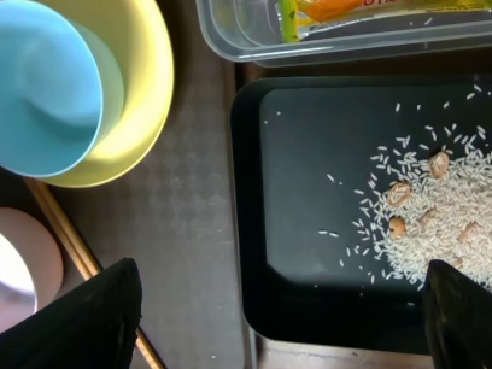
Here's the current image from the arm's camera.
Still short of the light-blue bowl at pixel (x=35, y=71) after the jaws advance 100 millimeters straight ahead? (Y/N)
Y
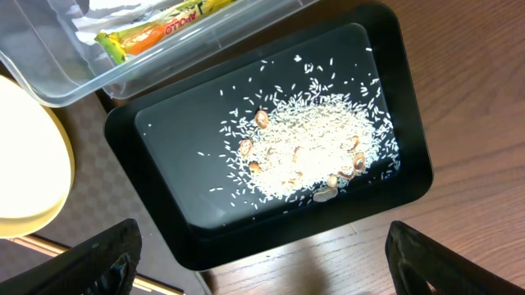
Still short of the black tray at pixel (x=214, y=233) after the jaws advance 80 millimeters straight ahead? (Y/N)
Y
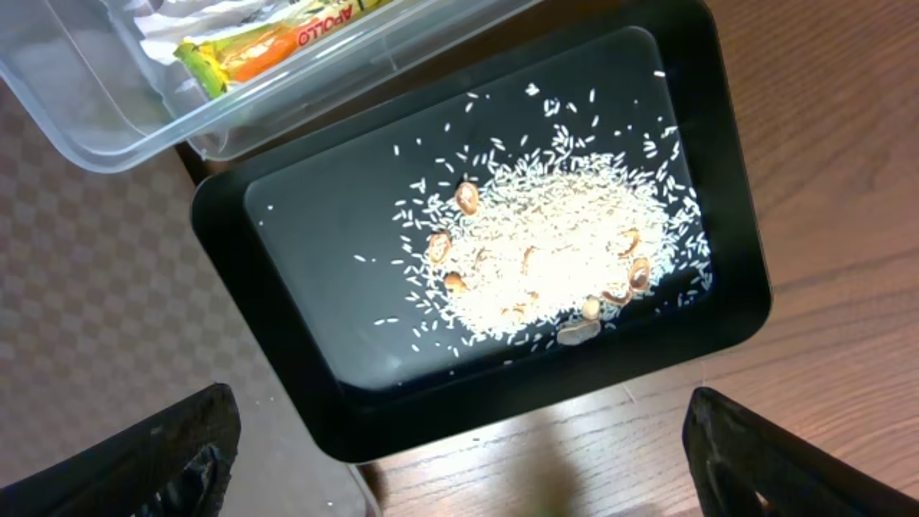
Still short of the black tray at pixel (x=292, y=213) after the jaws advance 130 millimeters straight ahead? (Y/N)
Y
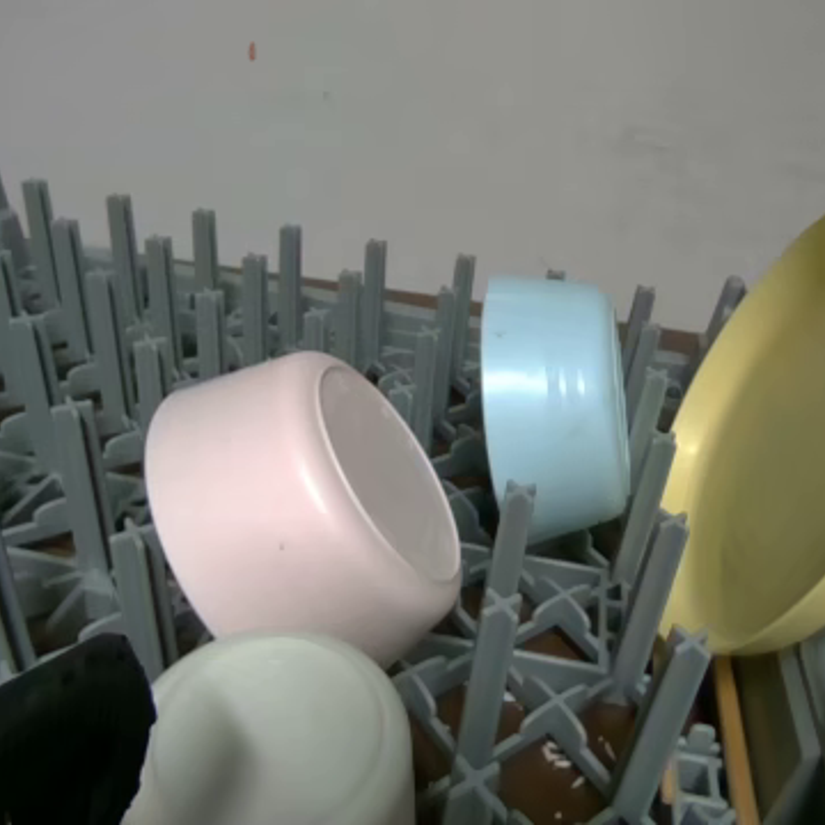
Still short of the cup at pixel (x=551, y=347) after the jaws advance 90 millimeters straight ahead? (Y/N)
Y
